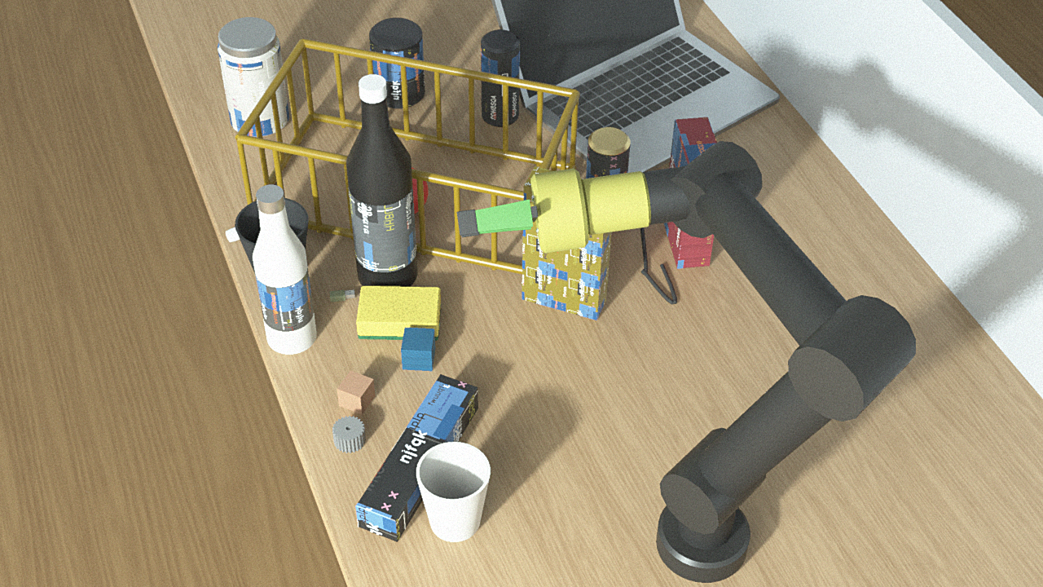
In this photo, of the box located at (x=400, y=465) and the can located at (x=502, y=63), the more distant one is the can.
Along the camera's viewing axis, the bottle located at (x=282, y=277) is 5 feet out.
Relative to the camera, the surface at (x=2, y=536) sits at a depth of 8 feet.
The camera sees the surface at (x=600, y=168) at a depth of 6 feet.
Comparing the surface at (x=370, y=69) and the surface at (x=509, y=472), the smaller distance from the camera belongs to the surface at (x=509, y=472).
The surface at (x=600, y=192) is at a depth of 5 feet.
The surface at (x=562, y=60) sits 7 feet from the camera.
